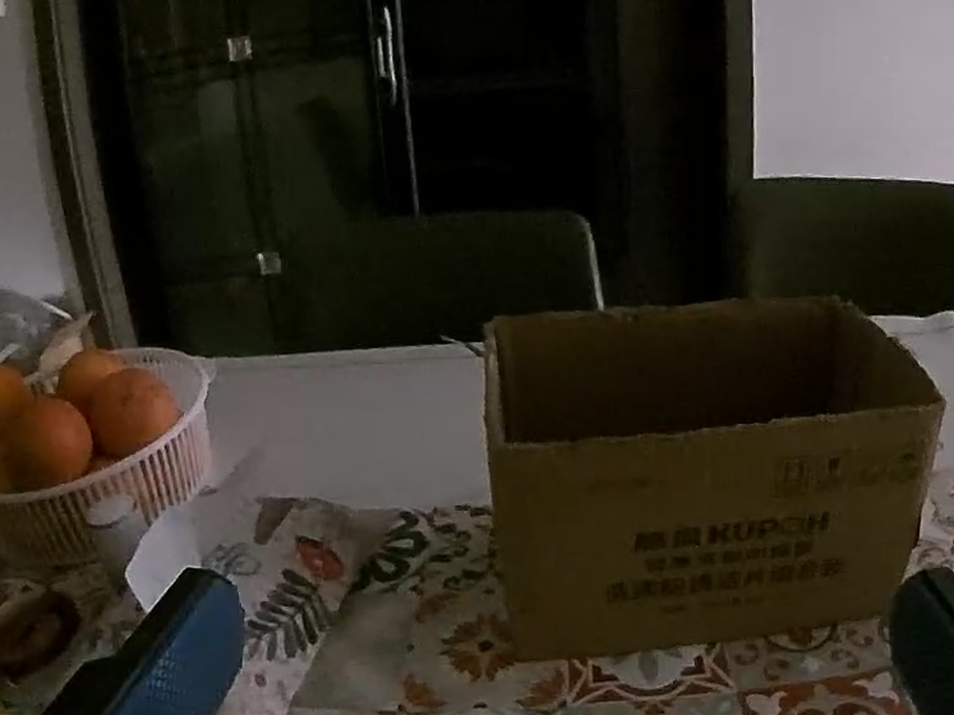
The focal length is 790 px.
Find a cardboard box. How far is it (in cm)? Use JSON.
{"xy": [710, 494], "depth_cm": 37.4}
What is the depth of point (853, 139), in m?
1.567
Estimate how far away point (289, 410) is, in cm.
71.1
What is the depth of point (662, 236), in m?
1.845
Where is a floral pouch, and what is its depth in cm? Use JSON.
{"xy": [321, 609], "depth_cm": 42.5}
